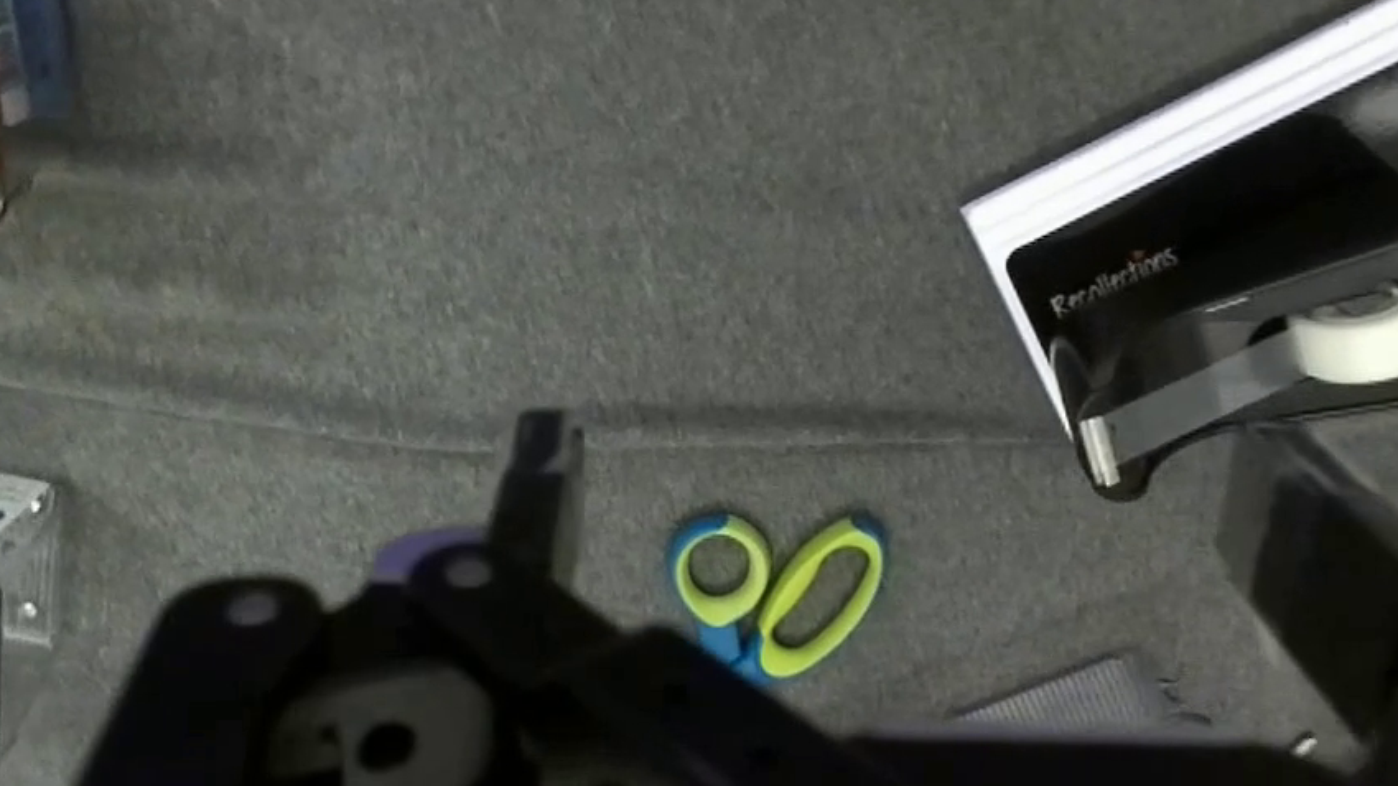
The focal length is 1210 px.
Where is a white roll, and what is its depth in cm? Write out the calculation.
Position in the image: (1365, 336)
Endpoints: (1357, 298), (1383, 381)
Size in pixels = √((1383 − 1357)² + (381 − 298)²) = 87 px
Physical size ≈ 2.8 cm
Distance from the camera = focal length × physical size / size in pixels = 1210 × 2.8 / 87 = 38.9 cm
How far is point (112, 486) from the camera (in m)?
0.49
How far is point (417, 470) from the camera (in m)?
0.49
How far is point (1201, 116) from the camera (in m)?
0.43
